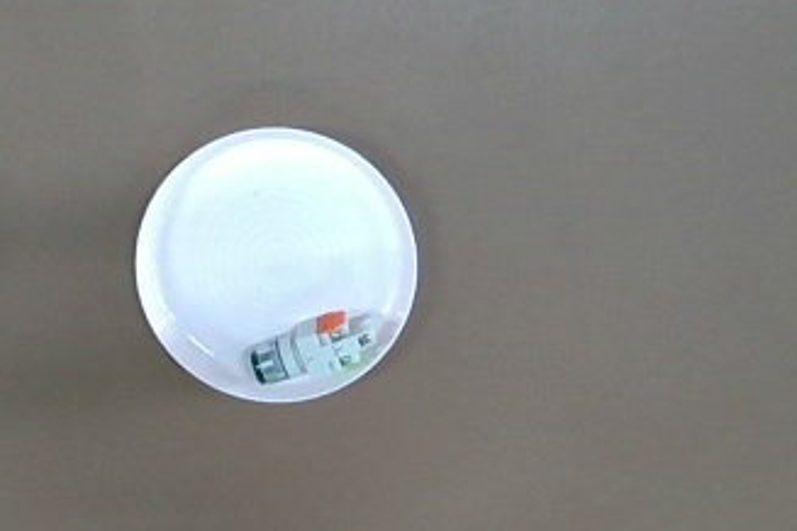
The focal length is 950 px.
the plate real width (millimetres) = 184
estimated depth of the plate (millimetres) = 628
